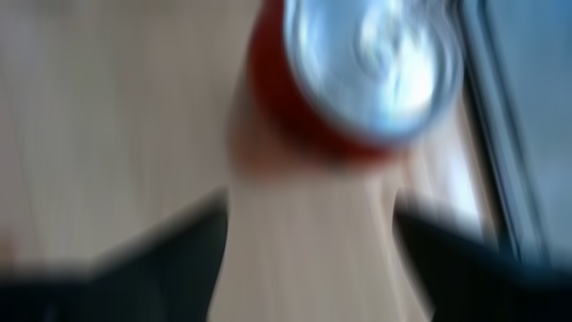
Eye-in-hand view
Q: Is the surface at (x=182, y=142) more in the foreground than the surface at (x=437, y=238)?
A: No.
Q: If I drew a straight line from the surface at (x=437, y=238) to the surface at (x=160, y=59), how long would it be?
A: Somewhere around 176mm.
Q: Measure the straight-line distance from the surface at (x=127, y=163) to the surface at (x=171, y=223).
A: It comes to 43mm.
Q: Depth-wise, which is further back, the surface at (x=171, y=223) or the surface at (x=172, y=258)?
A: It would be the surface at (x=171, y=223).
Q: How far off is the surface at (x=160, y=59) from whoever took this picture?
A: 177mm, roughly.
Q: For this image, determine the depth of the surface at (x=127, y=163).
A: I'd estimate 165mm.
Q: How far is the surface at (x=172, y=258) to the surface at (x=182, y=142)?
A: 122mm
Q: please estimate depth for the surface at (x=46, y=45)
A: Estimated at 160mm.
